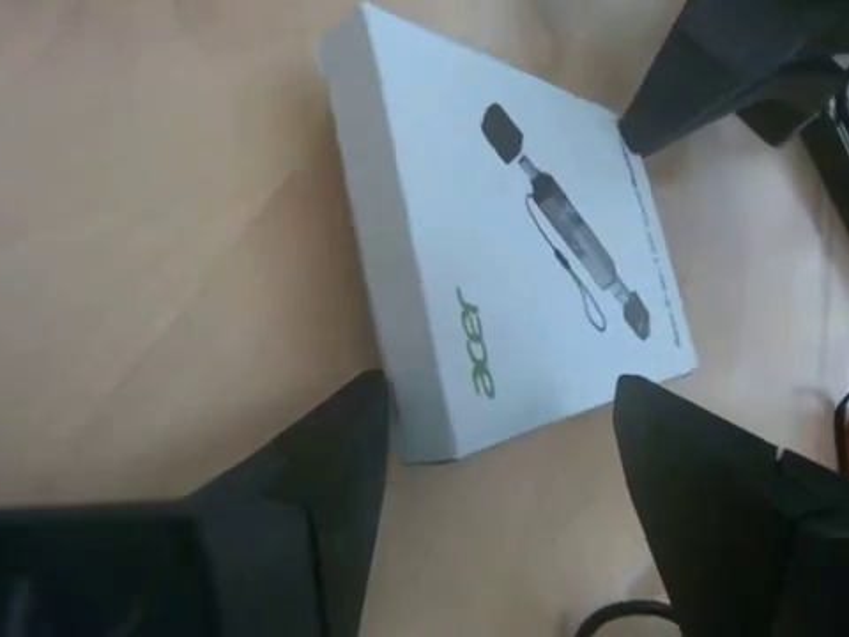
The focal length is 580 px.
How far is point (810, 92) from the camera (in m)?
0.211
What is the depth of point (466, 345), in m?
0.102
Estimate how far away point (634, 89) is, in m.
0.212
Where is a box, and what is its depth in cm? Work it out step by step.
Pixel: (517, 271)
Edge pixels: (477, 53), (549, 421)
Apparent span = √((549 - 477)² + (421 - 53)²) = 375 px
Physical span ≈ 7.6 cm
Depth = focal length · physical span / apparent span = 580 · 7.6 / 375 = 11.8 cm
